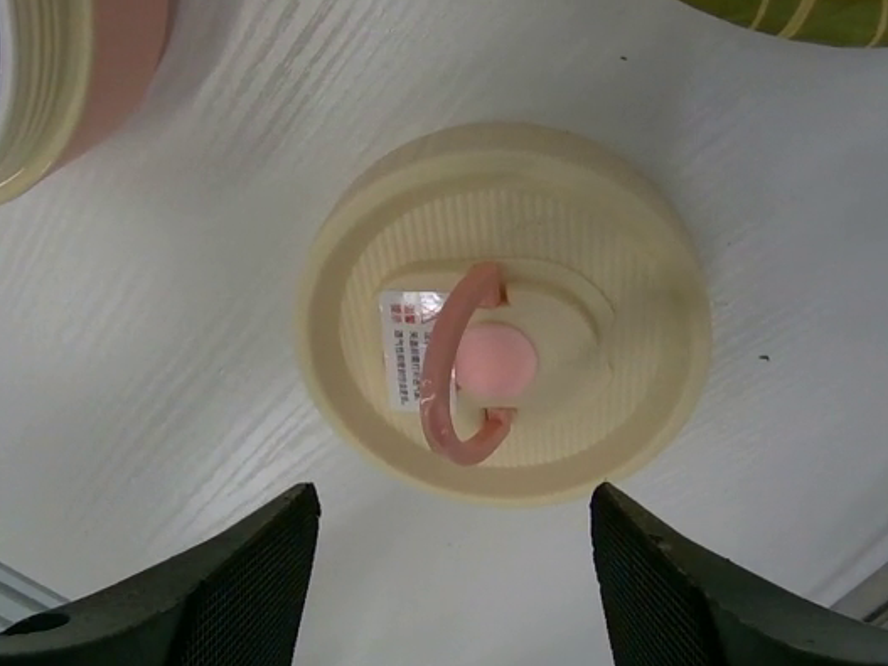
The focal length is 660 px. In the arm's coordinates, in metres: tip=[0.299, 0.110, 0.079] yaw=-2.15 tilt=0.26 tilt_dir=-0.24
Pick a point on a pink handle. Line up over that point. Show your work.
Pink handle: pixel (479, 290)
Going straight down, the gripper lands at: (458, 432)
Error right in the image ≈ 0.002 m
Error up in the image ≈ 0.029 m
Image right, in the arm's axes = (cos(yaw), sin(yaw)) = (cos(-2.15), sin(-2.15)) = (-0.547, -0.837)
Image up, in the arm's axes = (-sin(yaw), cos(yaw)) = (0.837, -0.547)
Move = error right × image right + error up × image up = 0.002 × (-0.547, -0.837) + 0.029 × (0.837, -0.547) = (0.023, -0.018) m
Target = tip + move = (0.299, 0.110) + (0.023, -0.018) = (0.322, 0.092) m
Distance to move = √(0.023² + (-0.018)²) = 0.029 m
Lined up already (within 0.02 m)? 0.029 ≥ 0.02, so no
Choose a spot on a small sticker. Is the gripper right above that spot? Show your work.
Small sticker: pixel (408, 312)
Going straight down, the gripper lands at: (458, 432)
Error right in the image ≈ -0.016 m
Error up in the image ≈ 0.018 m
Image right, in the arm's axes = (cos(yaw), sin(yaw)) = (cos(-2.15), sin(-2.15)) = (-0.547, -0.837)
Image up, in the arm's axes = (-sin(yaw), cos(yaw)) = (0.837, -0.547)
Move = error right × image right + error up × image up = -0.016 × (-0.547, -0.837) + 0.018 × (0.837, -0.547) = (0.024, 0.004) m
Target = tip + move = (0.299, 0.110) + (0.024, 0.004) = (0.323, 0.114) m
Distance to move = √(0.024² + 0.004²) = 0.024 m
Lined up (within 0.02 m)? 0.024 ≥ 0.02, so no
